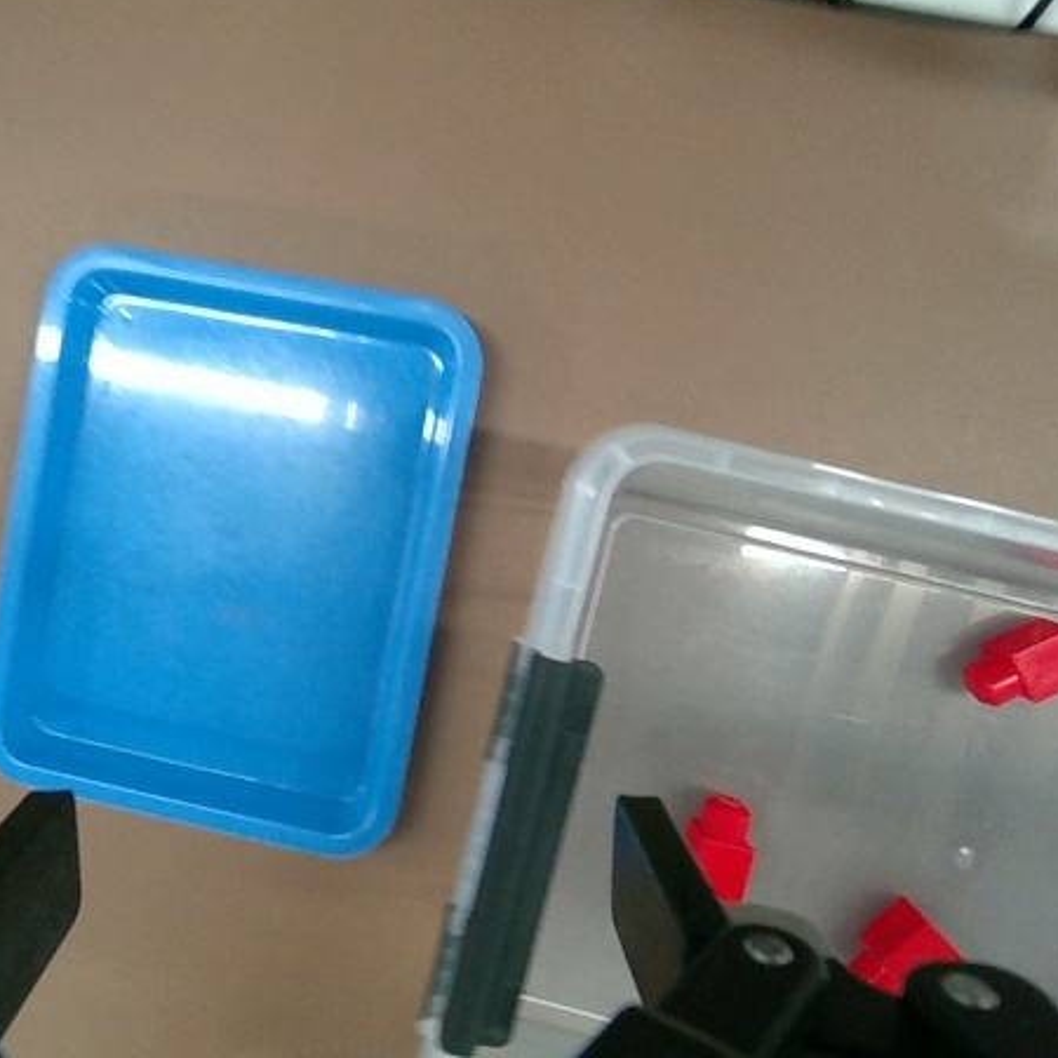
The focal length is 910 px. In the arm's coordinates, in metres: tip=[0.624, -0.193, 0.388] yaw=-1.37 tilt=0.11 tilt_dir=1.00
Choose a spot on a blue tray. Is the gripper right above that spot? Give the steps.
Blue tray: pixel (229, 565)
Spot straight below the gripper: (438, 603)
Gap right in the image ≈ -0.131 m
Gap up in the image ≈ 0.022 m
Image right, in the arm's axes = (cos(yaw), sin(yaw)) = (cos(-1.37), sin(-1.37)) = (0.199, -0.980)
Image up, in the arm's axes = (-sin(yaw), cos(yaw)) = (0.980, 0.199)
Move = gap right × image right + gap up × image up = -0.131 × (0.199, -0.980) + 0.022 × (0.980, 0.199) = (-0.005, 0.133) m
Target = tip + move = (0.624, -0.193) + (-0.005, 0.133) = (0.619, -0.060) m
Distance to move = √((-0.005)² + 0.133²) = 0.133 m
Lined up (within 0.02 m)? 0.133 ≥ 0.02, so no
